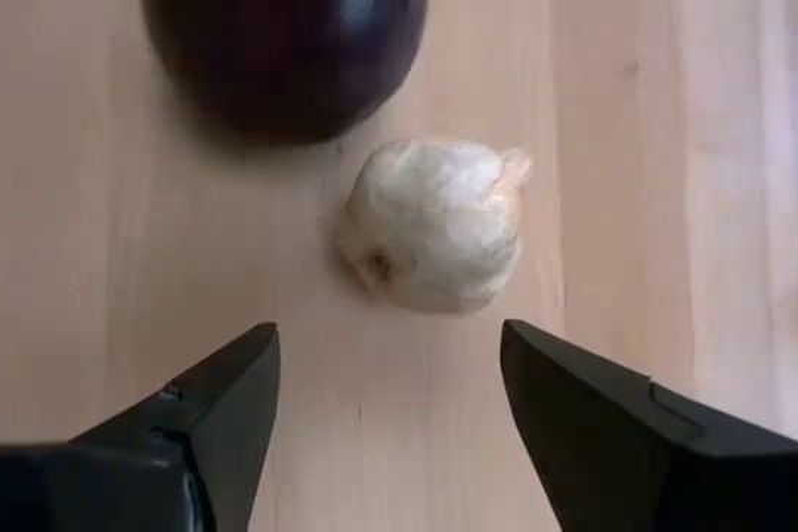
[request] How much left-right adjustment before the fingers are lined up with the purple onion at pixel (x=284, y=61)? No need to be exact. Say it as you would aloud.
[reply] left two centimetres
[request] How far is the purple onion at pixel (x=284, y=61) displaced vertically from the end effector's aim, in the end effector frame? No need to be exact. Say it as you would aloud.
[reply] up six centimetres
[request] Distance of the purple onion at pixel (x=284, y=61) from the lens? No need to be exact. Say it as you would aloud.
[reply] ten centimetres
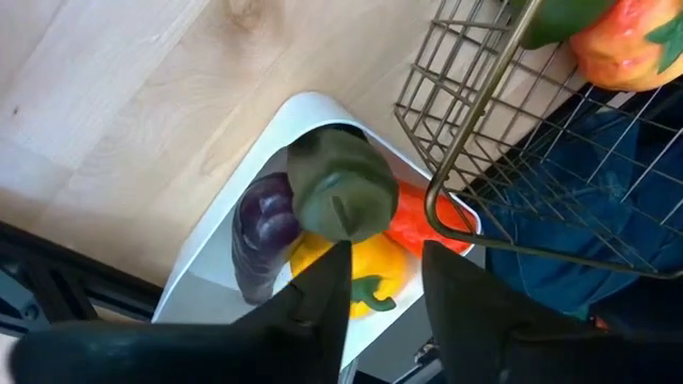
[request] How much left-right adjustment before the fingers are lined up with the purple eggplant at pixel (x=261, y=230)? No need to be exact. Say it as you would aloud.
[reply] left six centimetres
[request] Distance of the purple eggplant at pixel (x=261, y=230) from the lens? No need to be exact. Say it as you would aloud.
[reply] nineteen centimetres
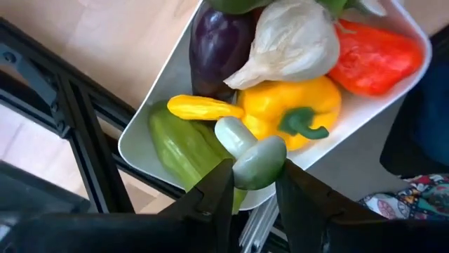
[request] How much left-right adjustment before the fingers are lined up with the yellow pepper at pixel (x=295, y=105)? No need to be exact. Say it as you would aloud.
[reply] right four centimetres
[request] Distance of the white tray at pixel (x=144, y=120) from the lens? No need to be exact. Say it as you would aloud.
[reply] nineteen centimetres
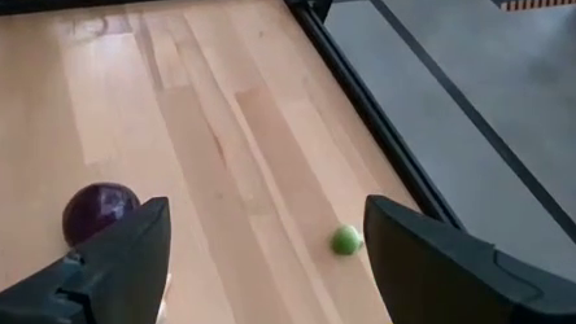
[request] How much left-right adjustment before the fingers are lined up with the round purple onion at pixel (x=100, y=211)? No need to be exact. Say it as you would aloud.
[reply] left twelve centimetres
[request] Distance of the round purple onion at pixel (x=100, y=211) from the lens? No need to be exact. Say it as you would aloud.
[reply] thirty-five centimetres
